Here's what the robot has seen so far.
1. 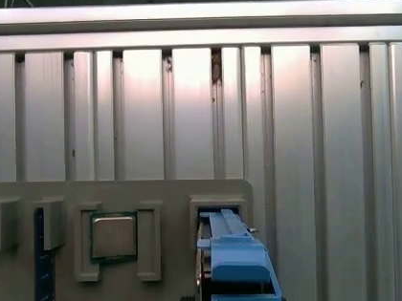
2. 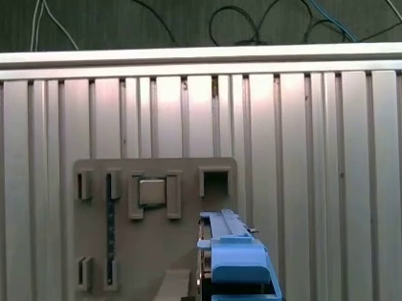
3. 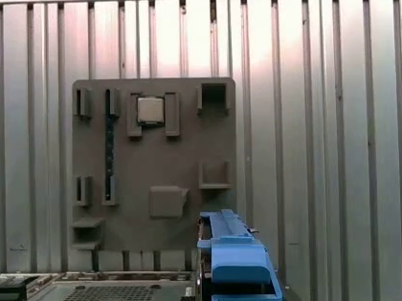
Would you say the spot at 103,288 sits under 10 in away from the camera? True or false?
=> false
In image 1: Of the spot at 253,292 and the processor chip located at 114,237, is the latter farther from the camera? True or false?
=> true
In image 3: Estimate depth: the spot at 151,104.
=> 18.9 in
